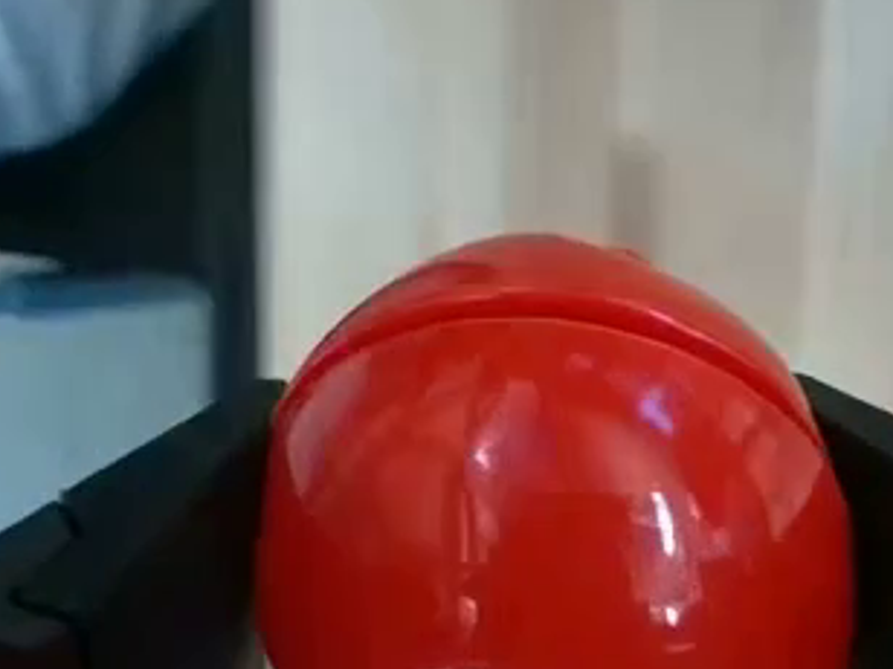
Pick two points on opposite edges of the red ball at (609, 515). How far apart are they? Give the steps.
Real span ≈ 5.1 cm
Edges: (265, 515), (845, 515)
Span in pixels = 845 − 265 = 580 px
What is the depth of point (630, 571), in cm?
7.2
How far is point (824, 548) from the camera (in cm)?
7.9
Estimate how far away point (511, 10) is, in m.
0.213
